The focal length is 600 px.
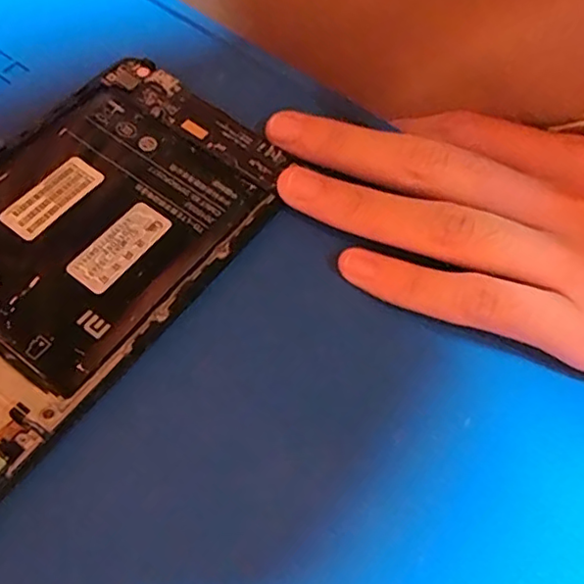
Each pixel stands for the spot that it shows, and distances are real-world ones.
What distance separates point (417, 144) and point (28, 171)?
0.111m

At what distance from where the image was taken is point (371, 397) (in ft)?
0.513

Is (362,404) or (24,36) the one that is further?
(24,36)

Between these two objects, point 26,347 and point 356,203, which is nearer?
point 26,347

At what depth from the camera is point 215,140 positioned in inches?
7.17

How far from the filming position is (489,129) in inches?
7.75

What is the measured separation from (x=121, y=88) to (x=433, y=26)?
0.402 ft

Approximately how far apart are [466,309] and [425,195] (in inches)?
1.36

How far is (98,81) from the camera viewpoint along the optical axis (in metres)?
0.186

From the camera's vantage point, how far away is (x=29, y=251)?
0.497 ft

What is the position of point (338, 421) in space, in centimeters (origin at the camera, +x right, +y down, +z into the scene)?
(1.1, 3.3, 15.2)

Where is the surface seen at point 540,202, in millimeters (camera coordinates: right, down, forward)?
(64, -23, 172)

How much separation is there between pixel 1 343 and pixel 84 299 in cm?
2.3

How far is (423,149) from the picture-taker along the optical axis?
17.7 cm

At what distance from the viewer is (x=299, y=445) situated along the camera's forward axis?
147 mm

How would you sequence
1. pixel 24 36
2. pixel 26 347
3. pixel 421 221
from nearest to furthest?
pixel 26 347 → pixel 421 221 → pixel 24 36

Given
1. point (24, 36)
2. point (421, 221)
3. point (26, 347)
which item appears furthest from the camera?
point (24, 36)

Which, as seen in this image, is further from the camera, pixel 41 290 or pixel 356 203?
pixel 356 203

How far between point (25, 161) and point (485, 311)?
0.434 feet

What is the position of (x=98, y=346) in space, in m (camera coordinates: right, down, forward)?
(-0.048, 0.014, 0.142)

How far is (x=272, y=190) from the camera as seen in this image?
176mm

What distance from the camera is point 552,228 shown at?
169 millimetres

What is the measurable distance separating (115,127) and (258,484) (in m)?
0.113
